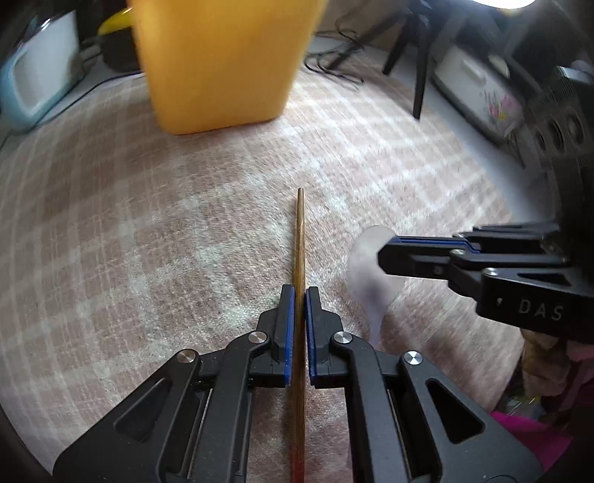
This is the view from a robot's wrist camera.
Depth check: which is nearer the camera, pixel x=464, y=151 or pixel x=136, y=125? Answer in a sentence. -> Pixel x=136, y=125 is nearer.
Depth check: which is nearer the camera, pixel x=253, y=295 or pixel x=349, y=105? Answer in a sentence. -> Pixel x=253, y=295 is nearer.
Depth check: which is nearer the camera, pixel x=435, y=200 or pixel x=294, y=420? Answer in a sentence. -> Pixel x=294, y=420 is nearer.
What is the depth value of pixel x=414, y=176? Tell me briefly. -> Depth: 8.0 inches.
